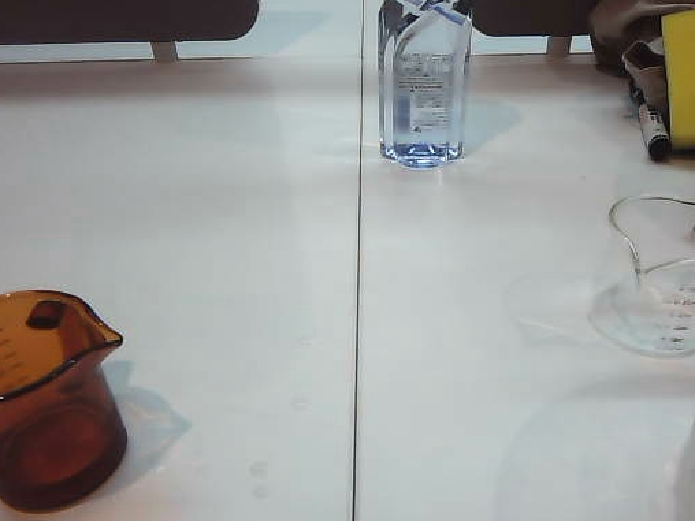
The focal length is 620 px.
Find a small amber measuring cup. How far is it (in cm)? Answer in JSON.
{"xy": [26, 399], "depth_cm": 19.4}
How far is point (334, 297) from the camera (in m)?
0.330
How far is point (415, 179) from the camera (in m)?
0.434
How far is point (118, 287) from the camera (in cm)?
33.8
